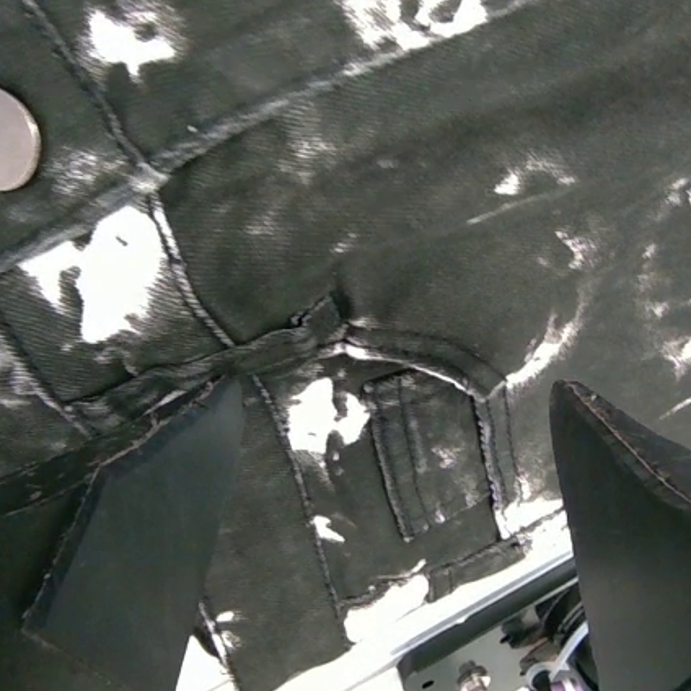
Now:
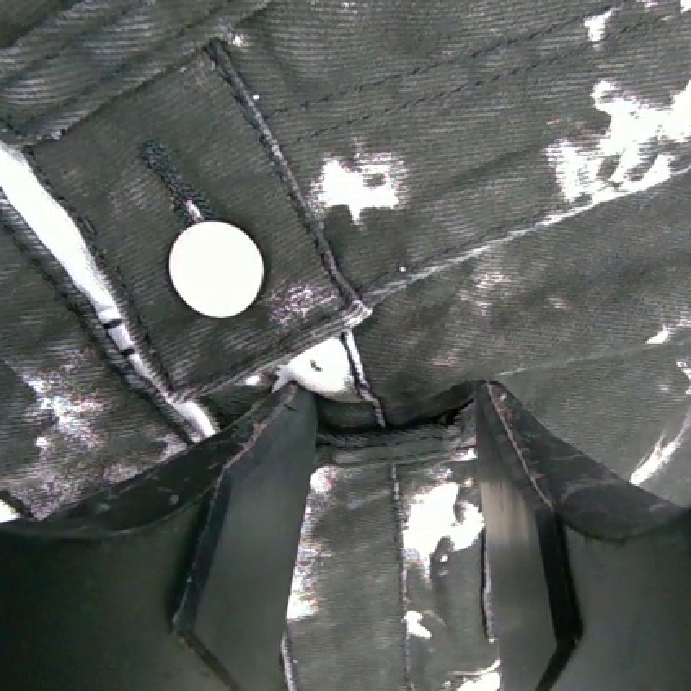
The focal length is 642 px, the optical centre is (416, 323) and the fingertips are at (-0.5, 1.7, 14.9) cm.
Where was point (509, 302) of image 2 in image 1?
[335, 170]
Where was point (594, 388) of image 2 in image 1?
[462, 267]
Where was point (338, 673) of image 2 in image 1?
[245, 580]
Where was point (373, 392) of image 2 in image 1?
[200, 299]
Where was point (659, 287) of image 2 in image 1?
[501, 136]
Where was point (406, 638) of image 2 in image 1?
[317, 543]
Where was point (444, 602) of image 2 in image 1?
[348, 502]
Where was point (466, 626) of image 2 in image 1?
[377, 526]
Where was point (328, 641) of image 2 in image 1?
[226, 547]
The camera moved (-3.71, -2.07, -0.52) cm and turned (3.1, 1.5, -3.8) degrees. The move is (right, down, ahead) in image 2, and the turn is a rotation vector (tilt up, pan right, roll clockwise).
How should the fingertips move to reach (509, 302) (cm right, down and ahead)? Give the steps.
Same point in image 1: (335, 170)
Lens distortion: small
Corrected for the turn = (335, 170) rotated by (-3.1, -1.5, 3.8) degrees = (328, 200)
Parallax in x = 328 - 509 = -181 px
Pixels from centre = 328 - 416 = -88 px
Depth = (focal length * move right - pixels from centre * move ahead) / parallax = (642 * (-3.71) - (-88) * (-0.52)) / (-181) = (-2381.82 - 45.76) / (-181) = -2427.58 / (-181) = 13.4 cm
Right of the camera = (x - centre x) * depth / focal length = (509 - 416) * 13.4 / 642 = 1.9 cm
Down from the camera = (y - centre y) * depth / focal length = (302 - 323) * 13.4 / 642 = -0.4 cm
From the fingertips = (right, down, depth) - fingertips = (1.9, -0.4, 13.4) - (-0.5, 1.7, 14.9) = (2.4, -2.1, -1.5) cm
Between the fingers? no
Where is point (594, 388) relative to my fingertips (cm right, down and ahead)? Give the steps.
Same point in image 1: (462, 267)
Lens distortion: small
Corrected for the turn = (462, 267) rotated by (-3.1, -1.5, 3.8) degrees = (447, 305)
Parallax in x = 447 - 594 = -147 px
Pixels from centre = 447 - 416 = 31 px
Depth = (focal length * move right - pixels from centre * move ahead) / parallax = (642 * (-3.71) - 31 * (-0.52)) / (-147) = (-2381.82 - (-16.12)) / (-147) = -2365.7 / (-147) = 16.1 cm
Right of the camera = (x - centre x) * depth / focal length = (594 - 416) * 16.1 / 642 = 4.5 cm
Down from the camera = (y - centre y) * depth / focal length = (388 - 323) * 16.1 / 642 = 1.6 cm
From the fingertips = (right, down, depth) - fingertips = (4.5, 1.6, 16.1) - (-0.5, 1.7, 14.9) = (5.0, -0.1, 1.2) cm
Between the fingers? maybe
